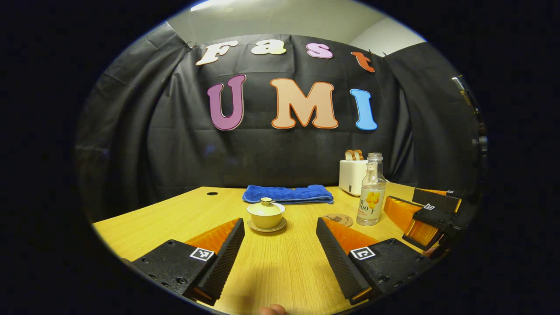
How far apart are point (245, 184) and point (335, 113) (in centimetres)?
62.2

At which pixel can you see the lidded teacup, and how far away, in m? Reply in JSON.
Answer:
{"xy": [266, 213], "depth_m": 0.259}

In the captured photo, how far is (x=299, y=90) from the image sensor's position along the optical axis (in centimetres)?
63.1

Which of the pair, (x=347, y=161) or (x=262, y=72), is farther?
(x=262, y=72)

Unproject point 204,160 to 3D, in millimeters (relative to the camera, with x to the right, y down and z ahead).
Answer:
(-402, -4, 673)

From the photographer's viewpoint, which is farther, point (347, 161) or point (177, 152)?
point (177, 152)

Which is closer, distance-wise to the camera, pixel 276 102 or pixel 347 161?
pixel 347 161

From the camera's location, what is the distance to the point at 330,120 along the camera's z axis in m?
0.644

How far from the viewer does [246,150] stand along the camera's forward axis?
667 mm

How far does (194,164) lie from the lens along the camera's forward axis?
2.202 ft

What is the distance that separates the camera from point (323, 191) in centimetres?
46.9

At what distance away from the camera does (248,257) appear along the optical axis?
172 millimetres

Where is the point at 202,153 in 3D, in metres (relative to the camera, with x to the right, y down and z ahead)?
(-0.415, -0.044, 0.670)

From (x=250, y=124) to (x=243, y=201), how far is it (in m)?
0.408

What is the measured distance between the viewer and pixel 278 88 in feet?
2.069

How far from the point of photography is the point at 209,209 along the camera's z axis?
14.93 inches

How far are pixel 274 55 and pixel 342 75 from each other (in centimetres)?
43.2

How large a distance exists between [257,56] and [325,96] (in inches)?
20.39
